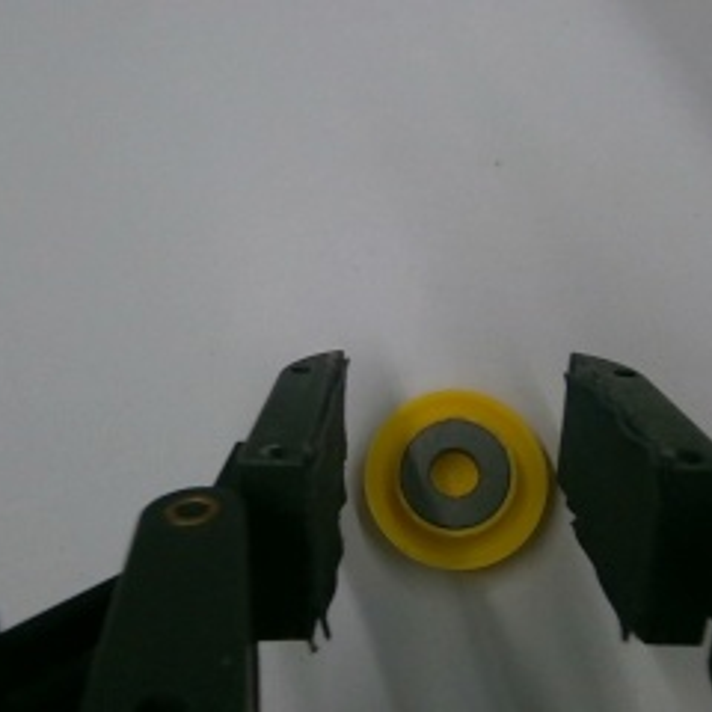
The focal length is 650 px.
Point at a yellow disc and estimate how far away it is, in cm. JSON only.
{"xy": [458, 550], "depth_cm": 10.3}
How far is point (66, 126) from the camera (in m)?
0.148
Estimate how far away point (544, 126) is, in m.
0.140
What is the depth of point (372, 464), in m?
0.109
